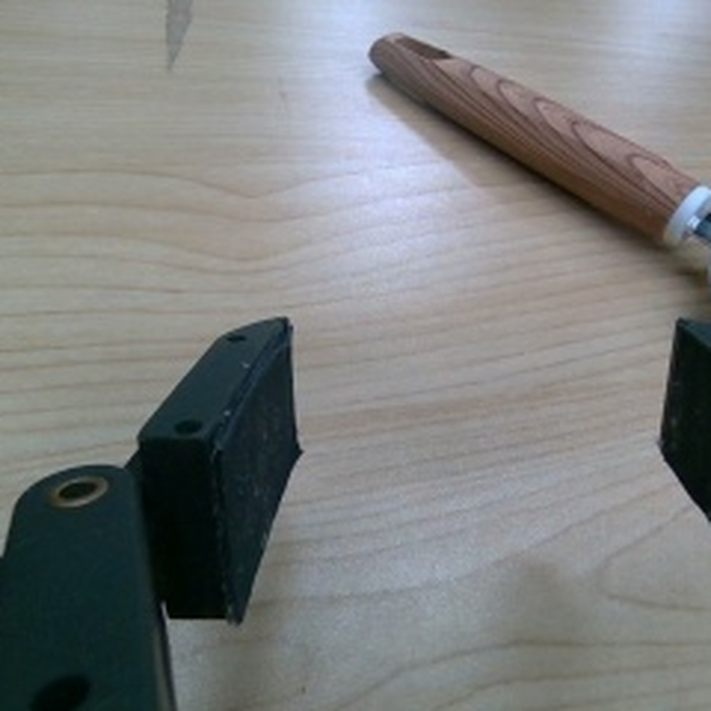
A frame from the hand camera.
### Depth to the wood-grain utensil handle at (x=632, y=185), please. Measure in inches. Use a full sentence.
The distance from the camera to the wood-grain utensil handle at (x=632, y=185) is 6.8in.

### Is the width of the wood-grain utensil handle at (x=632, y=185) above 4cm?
nope

